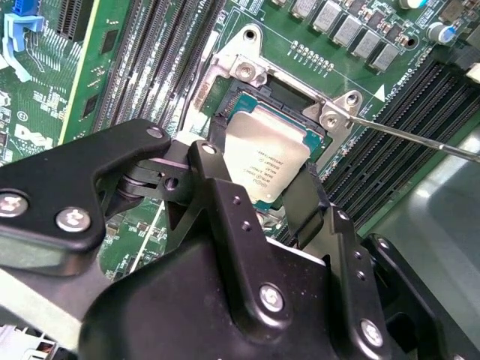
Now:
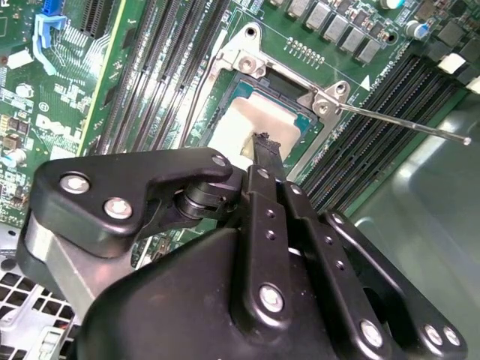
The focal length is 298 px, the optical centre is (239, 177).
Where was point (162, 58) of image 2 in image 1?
[150, 63]
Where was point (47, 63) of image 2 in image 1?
[20, 68]
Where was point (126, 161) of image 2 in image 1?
moved
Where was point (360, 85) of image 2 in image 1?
[374, 95]
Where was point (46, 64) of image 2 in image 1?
[18, 69]
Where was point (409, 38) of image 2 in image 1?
[431, 43]
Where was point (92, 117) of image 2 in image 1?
[68, 129]
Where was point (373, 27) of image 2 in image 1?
[390, 29]
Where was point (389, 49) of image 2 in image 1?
[408, 55]
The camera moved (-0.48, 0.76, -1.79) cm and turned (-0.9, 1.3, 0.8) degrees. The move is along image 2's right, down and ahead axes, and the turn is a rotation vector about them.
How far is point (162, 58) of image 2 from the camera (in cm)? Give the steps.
In image 1: (150, 63)
Lens distortion: small
Corrected for the turn = (150, 63) rotated by (0.9, -1.3, -0.8) degrees = (140, 58)
Disparity in x = 140 - 162 = -22 px
Pixels from centre = 140 - 239 = -99 px
Depth = (focal length × move right - pixels from centre × move ahead) / disparity = (298 × (-0.48) - (-99) × (-1.79)) / (-22) = (-143.04 - 177.21) / (-22) = -320.25 / (-22) = 14.6 cm
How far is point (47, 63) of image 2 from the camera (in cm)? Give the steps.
In image 1: (20, 68)
Lens distortion: small
Corrected for the turn = (20, 68) rotated by (0.9, -1.3, -0.8) degrees = (6, 64)
Disparity in x = 6 - 47 = -41 px
Pixels from centre = 6 - 239 = -233 px
Depth = (focal length × move right - pixels from centre × move ahead) / disparity = (298 × (-0.48) - (-233) × (-1.79)) / (-41) = (-143.04 - 417.07) / (-41) = -560.11 / (-41) = 13.7 cm
